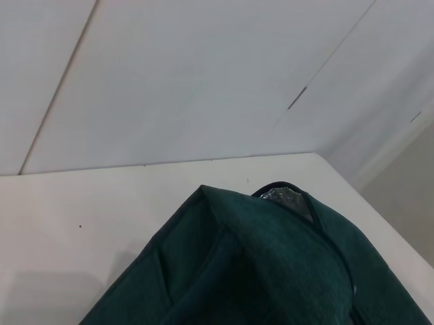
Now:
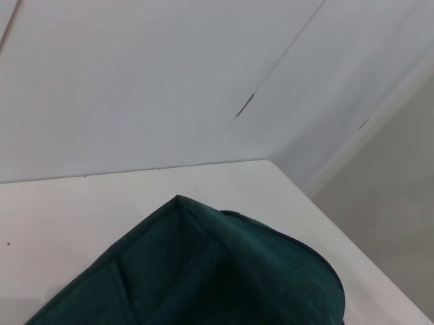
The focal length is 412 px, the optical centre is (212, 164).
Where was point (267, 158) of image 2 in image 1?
[315, 151]
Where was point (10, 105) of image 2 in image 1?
[83, 99]
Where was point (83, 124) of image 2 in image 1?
[144, 116]
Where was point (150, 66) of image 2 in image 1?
[208, 61]
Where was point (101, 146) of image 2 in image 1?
[159, 137]
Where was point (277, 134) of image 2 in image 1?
[326, 127]
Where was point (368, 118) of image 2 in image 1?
[421, 111]
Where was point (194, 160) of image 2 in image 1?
[243, 152]
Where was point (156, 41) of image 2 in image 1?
[215, 37]
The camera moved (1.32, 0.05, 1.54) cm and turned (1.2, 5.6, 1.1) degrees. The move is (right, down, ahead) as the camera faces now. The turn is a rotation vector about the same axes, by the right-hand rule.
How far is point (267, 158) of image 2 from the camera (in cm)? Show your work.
Match in image 1: (315, 151)
Lens distortion: small
Without the rotation = (315, 151) rotated by (-1.2, -5.6, -1.1) degrees = (273, 158)
Parallax in x = 273 − 267 = 6 px, too small to triangulate
Depth ≈ 88.2 cm
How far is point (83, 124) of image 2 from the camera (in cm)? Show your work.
Match in image 1: (144, 116)
Lens distortion: small
Without the rotation = (144, 116) rotated by (-1.2, -5.6, -1.1) degrees = (101, 126)
Parallax in x = 101 − 83 = 18 px
Pixels from centre = 101 − 212 = -111 px
Depth = (focal length × move right − pixels from centre × move ahead) ÷ parallax = (412 × 1.32 − (-111) × 1.54) ÷ 18 = (543.84 − (-170.94)) ÷ 18 = 714.78 ÷ 18 = 39.7 cm
